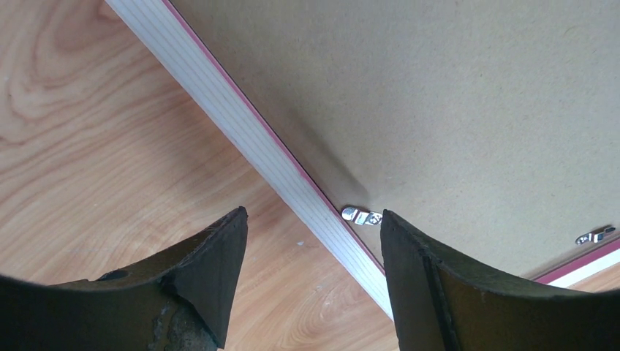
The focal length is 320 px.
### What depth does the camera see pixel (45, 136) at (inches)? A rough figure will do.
5

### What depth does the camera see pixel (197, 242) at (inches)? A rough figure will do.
4

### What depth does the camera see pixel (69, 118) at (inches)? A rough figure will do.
5

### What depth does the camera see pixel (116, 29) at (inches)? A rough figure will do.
5

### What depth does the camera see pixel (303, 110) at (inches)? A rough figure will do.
5

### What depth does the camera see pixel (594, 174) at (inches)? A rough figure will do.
7

